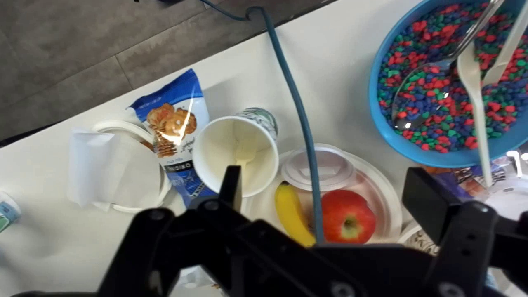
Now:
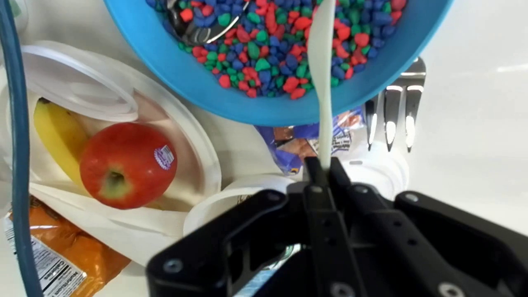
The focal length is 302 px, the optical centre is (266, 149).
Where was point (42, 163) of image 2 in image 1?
hidden
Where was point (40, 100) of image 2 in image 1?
[283, 183]
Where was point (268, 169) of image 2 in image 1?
hidden
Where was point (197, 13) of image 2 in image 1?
[410, 113]
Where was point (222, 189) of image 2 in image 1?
[402, 230]
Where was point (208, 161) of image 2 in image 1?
[395, 208]
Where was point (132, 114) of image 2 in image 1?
[342, 182]
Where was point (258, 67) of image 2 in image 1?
[450, 134]
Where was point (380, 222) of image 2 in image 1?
on the gripper
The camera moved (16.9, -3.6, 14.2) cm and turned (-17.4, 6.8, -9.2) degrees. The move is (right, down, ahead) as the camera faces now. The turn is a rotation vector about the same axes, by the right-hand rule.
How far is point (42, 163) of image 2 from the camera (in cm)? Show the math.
Same point in image 1: hidden, so can't triangulate
Estimated depth ~ 31.1 cm
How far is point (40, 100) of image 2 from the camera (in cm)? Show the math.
Same point in image 1: (283, 183)
Lens distortion: small
Without the rotation = (283, 183) rotated by (17.4, -6.8, 9.2) degrees = (249, 90)
Parallax in x = 249 - 40 = 209 px
Pixels from centre = 249 - 266 = -17 px
Depth = (focal length * move right - pixels from centre * move ahead) / parallax = (302 * 16.9 - (-17) * 14.2) / 209 = (5103.8 - (-241.4)) / 209 = 5345.2 / 209 = 25.6 cm
